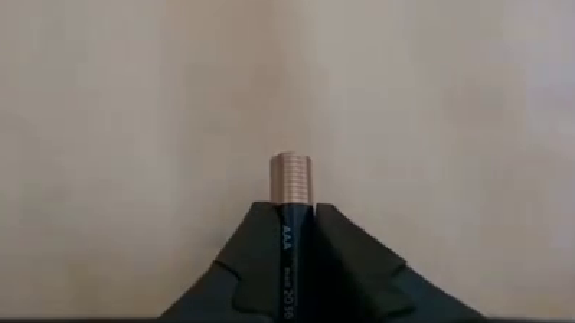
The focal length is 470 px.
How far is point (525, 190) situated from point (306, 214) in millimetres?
112

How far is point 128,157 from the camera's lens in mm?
124

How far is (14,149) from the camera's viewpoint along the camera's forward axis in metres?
0.11

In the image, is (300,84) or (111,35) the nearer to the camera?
(111,35)

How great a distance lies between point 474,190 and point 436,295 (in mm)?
109

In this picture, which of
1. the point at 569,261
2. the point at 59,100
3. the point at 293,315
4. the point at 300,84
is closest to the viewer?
the point at 293,315

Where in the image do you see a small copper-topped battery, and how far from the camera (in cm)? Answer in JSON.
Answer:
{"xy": [291, 232], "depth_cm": 9.4}

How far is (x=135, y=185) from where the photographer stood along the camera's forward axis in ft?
0.40

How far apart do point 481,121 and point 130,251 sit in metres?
0.13

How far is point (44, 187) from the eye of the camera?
11.4 centimetres

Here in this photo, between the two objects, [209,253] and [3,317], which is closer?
[3,317]

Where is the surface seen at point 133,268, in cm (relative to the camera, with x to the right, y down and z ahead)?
(-4.0, 2.7, 11.8)

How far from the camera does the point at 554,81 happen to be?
19.8 centimetres

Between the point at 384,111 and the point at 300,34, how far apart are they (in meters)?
0.04

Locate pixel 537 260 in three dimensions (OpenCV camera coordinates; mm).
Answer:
(86, 34, 170)

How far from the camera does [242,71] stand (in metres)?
0.14

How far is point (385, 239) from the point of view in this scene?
14.8 centimetres

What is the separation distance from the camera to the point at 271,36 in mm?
151
